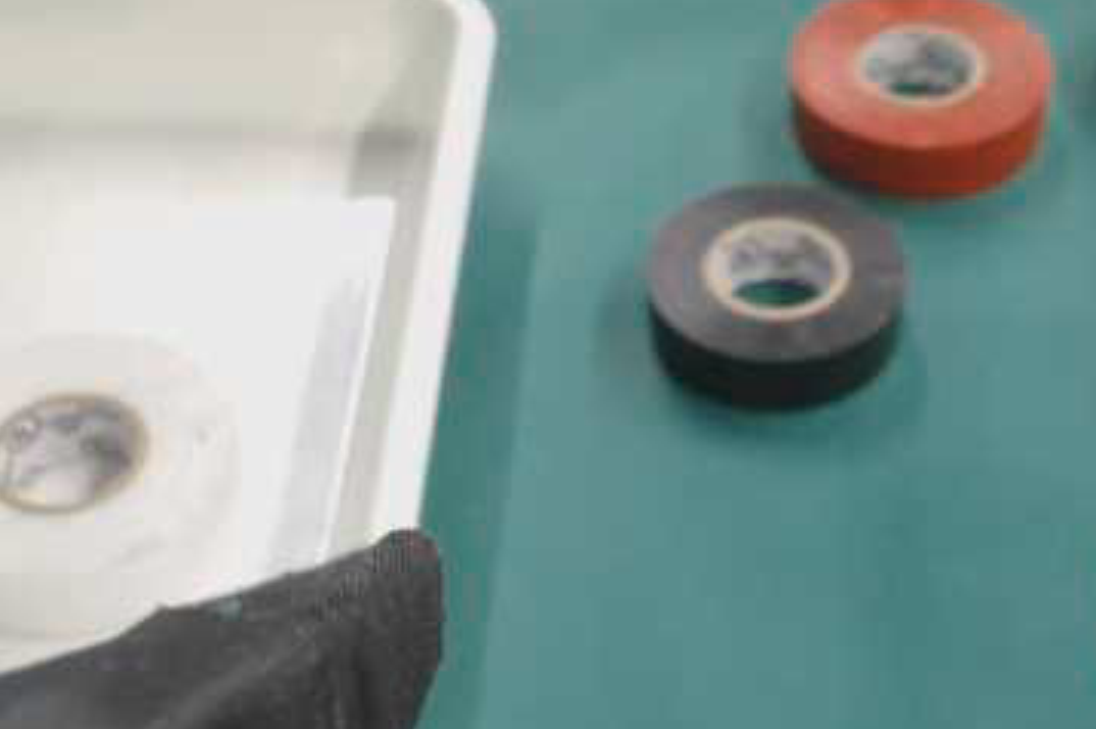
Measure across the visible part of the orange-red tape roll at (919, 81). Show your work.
True span: about 7.1 cm
Edges: (794, 91), (1048, 91)
Apparent span = 1048 - 794 = 254 px
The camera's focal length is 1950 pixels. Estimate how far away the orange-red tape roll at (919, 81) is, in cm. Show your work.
Distance = focal length * true span / apparent span = 1950 * 7.1 / 254 = 54.5 cm
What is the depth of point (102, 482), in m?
0.448
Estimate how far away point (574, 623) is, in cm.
44.5
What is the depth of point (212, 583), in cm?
44.8
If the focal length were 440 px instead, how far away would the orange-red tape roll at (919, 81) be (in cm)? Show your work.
Distance = focal length * true span / apparent span = 440 * 7.1 / 254 = 12.3 cm
